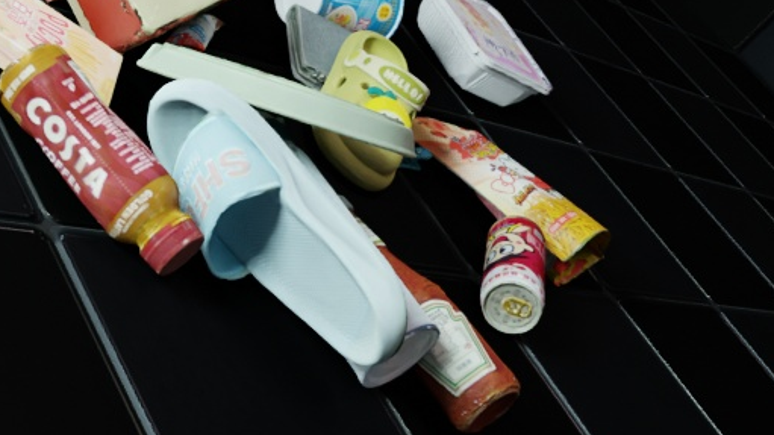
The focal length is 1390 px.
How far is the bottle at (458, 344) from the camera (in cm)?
105.0
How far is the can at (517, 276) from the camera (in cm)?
122.8
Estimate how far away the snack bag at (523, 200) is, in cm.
138.3
